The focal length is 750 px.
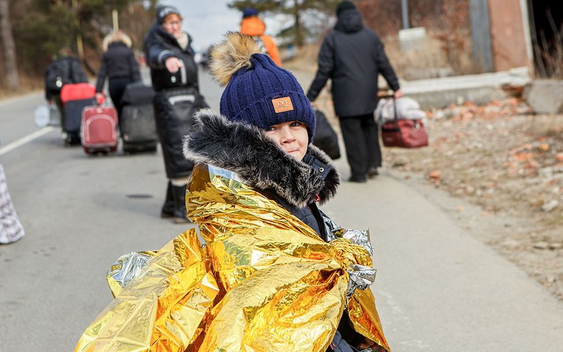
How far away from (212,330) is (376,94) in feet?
22.2

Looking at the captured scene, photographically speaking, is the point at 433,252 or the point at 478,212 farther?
the point at 478,212

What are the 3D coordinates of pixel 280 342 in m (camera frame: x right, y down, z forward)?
(0.00, 0.48, 2.18)

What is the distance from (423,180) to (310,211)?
634cm

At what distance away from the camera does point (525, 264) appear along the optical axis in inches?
213

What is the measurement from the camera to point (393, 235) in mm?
6430

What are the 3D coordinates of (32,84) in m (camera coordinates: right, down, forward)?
(-13.13, -4.79, 39.44)

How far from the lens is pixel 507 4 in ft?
46.8

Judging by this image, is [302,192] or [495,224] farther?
[495,224]

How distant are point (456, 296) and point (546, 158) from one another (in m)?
4.08

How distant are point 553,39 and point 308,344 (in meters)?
14.8

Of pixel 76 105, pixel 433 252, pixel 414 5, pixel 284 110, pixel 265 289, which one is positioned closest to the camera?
pixel 265 289

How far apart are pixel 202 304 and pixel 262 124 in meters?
0.73

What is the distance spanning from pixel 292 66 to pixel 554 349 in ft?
116

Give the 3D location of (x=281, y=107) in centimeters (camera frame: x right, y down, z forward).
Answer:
(0, -24, 270)

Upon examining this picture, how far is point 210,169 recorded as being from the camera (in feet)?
8.28

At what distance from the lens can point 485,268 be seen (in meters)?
5.38

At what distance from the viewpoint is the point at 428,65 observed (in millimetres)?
17188

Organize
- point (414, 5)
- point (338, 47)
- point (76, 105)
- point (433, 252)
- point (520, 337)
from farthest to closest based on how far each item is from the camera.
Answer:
point (414, 5) → point (76, 105) → point (338, 47) → point (433, 252) → point (520, 337)

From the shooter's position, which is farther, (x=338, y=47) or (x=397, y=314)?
(x=338, y=47)

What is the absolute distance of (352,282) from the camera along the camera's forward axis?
242 centimetres

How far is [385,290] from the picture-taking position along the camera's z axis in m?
5.08

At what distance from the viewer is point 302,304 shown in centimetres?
226
